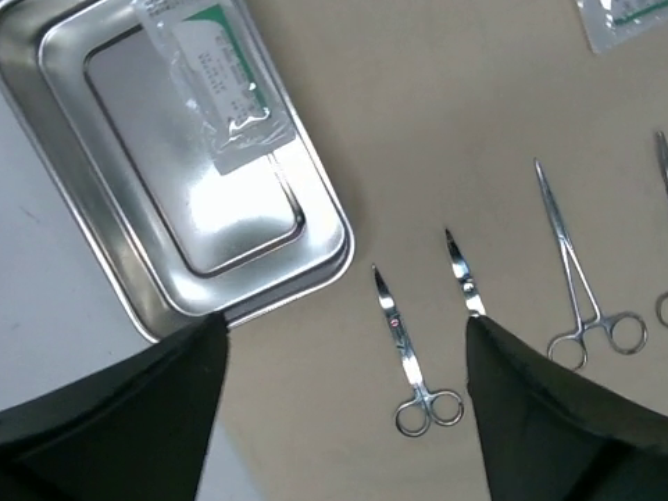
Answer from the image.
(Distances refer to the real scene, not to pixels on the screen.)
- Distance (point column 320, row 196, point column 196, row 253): 97 mm
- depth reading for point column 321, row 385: 402 mm
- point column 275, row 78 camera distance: 329 mm
